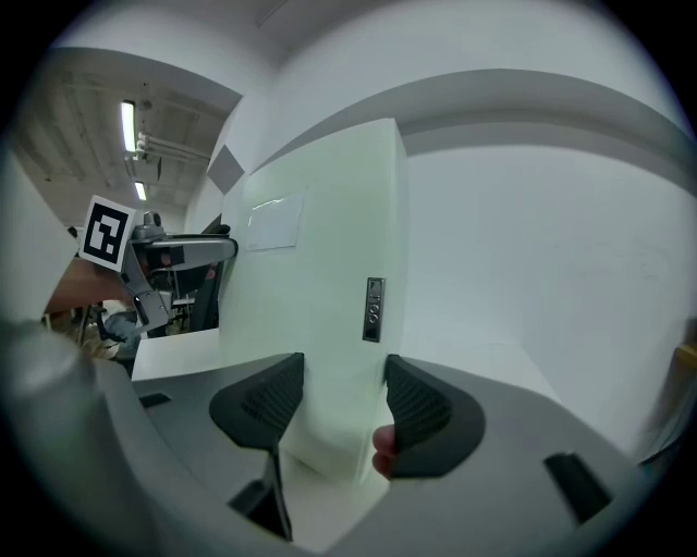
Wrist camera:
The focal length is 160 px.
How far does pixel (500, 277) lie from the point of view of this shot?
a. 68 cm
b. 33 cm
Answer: b
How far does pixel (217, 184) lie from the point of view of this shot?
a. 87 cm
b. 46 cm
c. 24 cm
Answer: a
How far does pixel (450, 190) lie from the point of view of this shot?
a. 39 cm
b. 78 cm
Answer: a
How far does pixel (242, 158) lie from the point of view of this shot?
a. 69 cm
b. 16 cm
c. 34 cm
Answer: a
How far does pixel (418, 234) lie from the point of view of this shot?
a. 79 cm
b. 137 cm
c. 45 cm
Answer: c
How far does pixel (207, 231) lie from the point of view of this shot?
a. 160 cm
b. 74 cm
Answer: a
